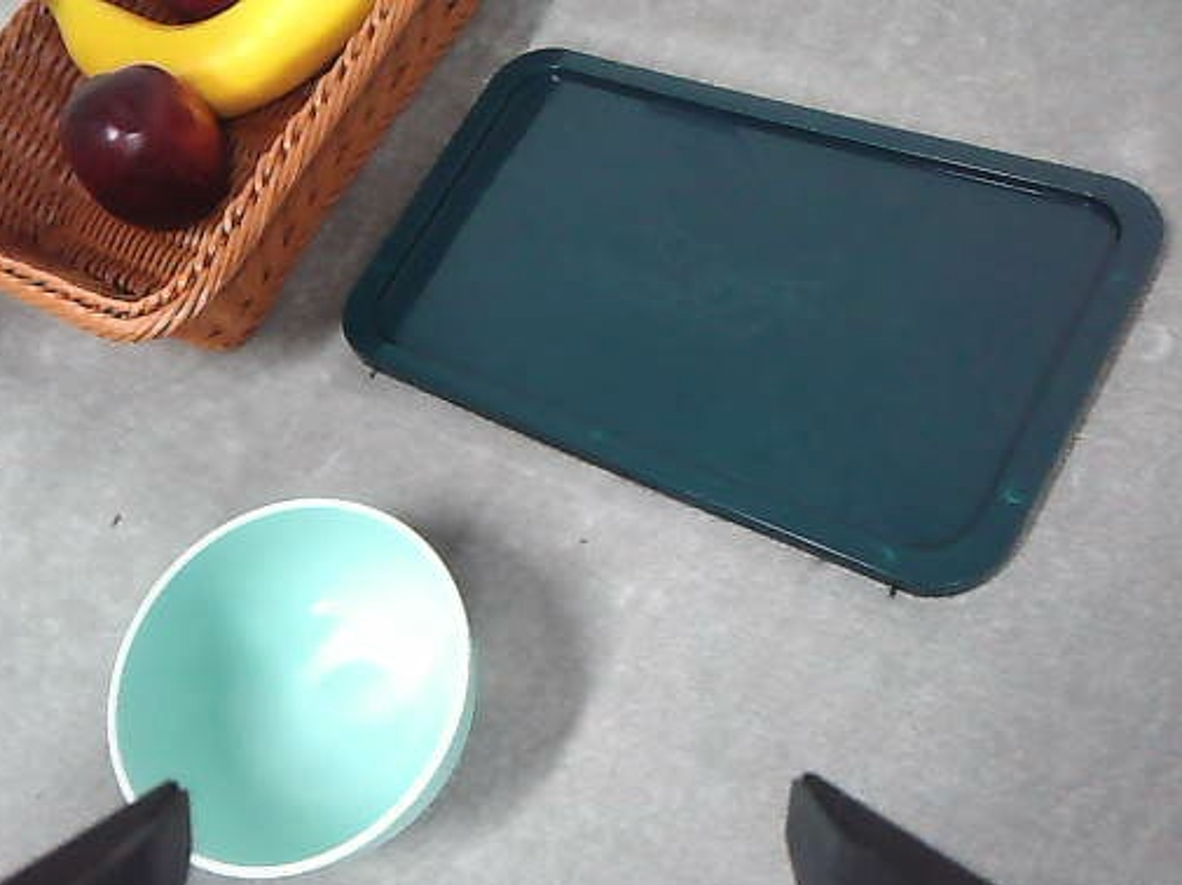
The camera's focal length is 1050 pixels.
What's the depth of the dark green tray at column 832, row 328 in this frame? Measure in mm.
373 mm, roughly.
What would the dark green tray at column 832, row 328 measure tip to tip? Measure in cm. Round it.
Roughly 27 cm.
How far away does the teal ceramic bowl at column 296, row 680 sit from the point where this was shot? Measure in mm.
That's 382 mm.
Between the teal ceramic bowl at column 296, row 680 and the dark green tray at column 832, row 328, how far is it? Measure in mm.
It comes to 228 mm.
